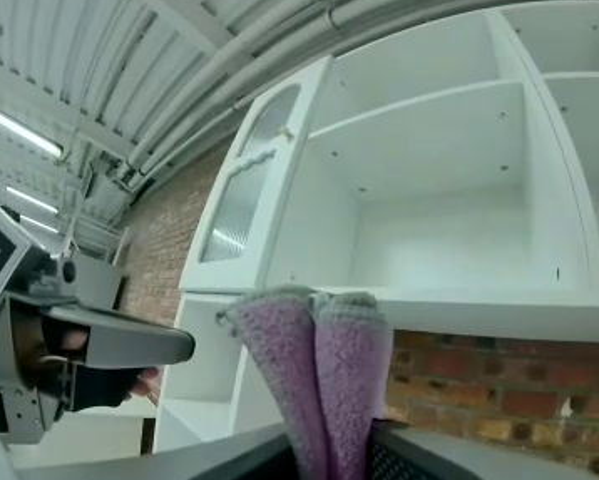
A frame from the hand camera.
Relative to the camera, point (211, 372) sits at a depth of 0.555 m.
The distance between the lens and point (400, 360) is 0.480 m.
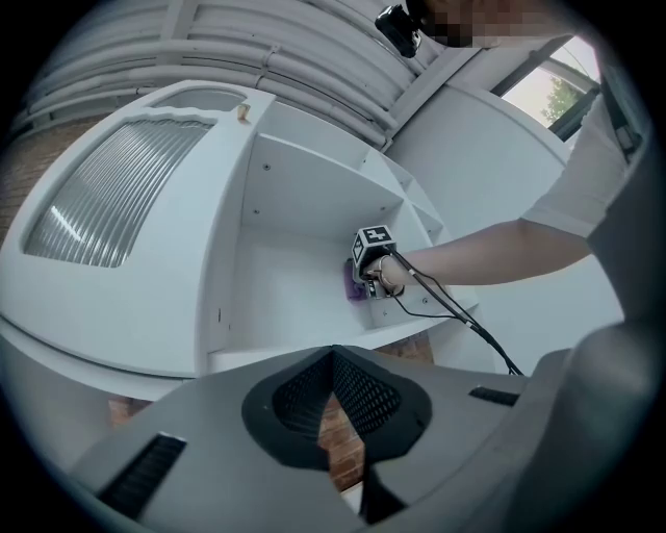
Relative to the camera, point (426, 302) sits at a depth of 0.332 m.
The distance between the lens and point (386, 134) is 1.057 m.
